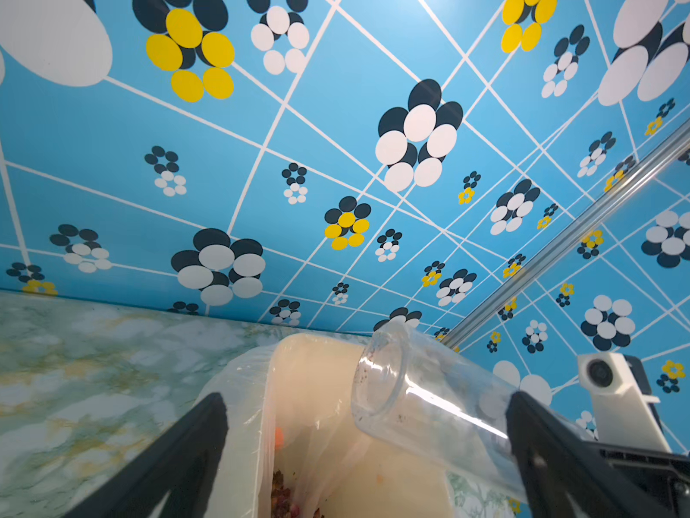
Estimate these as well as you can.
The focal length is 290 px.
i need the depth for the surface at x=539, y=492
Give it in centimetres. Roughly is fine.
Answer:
8 cm
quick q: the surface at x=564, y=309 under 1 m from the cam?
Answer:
yes
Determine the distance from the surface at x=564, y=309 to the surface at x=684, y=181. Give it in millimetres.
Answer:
354 mm
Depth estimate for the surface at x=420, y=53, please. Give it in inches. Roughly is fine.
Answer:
15 in
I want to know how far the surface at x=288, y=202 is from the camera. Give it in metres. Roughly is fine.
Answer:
0.49 m
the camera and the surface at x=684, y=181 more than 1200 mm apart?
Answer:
no
